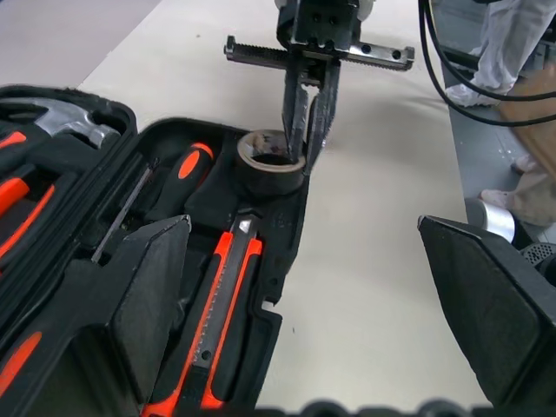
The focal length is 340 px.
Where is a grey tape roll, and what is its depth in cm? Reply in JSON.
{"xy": [267, 174], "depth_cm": 22.8}
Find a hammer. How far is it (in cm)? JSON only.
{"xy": [64, 117], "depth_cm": 27.3}
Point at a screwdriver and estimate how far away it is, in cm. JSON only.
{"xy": [189, 169], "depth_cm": 25.1}
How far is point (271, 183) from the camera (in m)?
0.23
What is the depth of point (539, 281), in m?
0.07
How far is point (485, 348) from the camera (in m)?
0.07
